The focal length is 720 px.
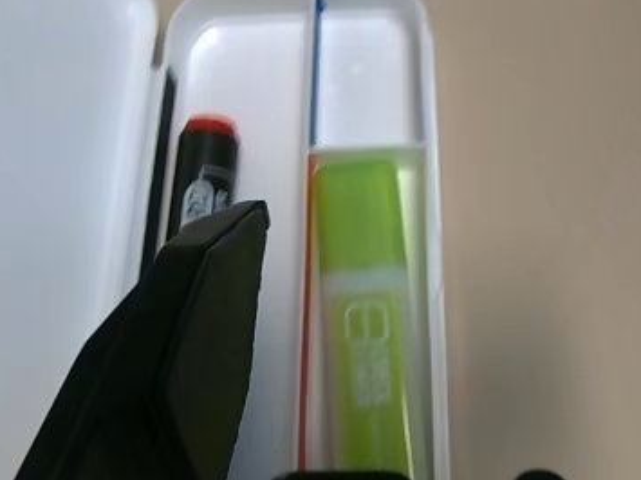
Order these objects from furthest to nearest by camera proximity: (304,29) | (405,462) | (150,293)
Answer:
(304,29)
(405,462)
(150,293)

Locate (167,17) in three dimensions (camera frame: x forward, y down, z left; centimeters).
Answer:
(25.6, -7.9, 5.3)

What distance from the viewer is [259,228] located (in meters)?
0.124

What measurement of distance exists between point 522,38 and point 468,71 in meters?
0.023

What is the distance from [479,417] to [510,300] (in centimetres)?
3.4

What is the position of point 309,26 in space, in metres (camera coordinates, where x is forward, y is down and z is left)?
(0.239, -0.072, 0.003)

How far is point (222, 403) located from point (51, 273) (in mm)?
111

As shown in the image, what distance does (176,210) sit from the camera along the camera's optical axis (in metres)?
0.212

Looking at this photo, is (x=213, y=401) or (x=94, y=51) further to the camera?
(x=94, y=51)

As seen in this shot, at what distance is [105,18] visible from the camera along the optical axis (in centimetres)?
22.6

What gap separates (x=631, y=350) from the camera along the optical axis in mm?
192

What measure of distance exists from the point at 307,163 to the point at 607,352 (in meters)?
0.104

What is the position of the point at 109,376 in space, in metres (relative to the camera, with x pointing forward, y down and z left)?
(0.085, 0.015, 0.023)

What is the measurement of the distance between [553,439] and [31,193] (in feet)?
0.499

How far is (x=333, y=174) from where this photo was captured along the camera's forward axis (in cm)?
21.4

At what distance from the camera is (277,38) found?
9.56 inches

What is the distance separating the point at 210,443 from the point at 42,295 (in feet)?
0.372

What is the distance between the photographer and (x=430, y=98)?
22.6 centimetres

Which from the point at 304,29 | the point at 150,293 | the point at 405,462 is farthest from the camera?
the point at 304,29

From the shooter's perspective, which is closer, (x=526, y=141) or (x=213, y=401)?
(x=213, y=401)

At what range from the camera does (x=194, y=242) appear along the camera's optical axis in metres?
0.106

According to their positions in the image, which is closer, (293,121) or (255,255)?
(255,255)

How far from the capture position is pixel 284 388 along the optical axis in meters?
0.200
